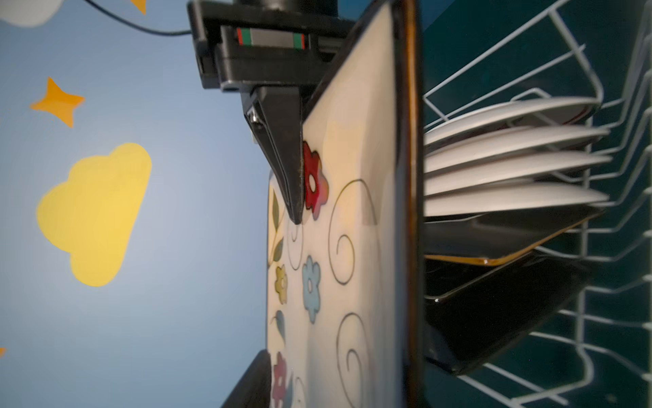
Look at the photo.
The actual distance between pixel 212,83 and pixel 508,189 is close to 206 mm.
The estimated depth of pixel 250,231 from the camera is 513 mm.
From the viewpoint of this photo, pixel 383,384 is 68 mm away.
